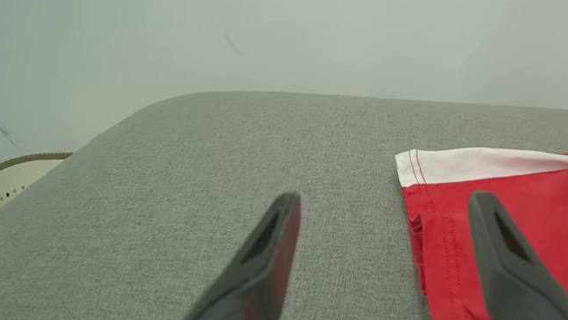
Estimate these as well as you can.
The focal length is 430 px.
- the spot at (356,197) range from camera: 28.6 cm
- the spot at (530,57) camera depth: 54.7 cm
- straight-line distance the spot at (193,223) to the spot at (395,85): 42.4 cm
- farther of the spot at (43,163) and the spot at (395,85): the spot at (43,163)
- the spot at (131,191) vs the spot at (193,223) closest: the spot at (193,223)
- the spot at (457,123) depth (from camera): 37.7 cm
